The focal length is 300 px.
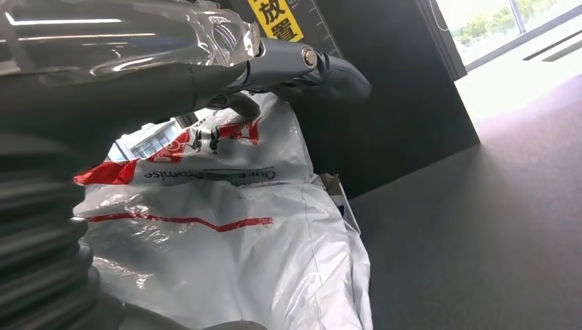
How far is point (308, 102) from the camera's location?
21.9 cm
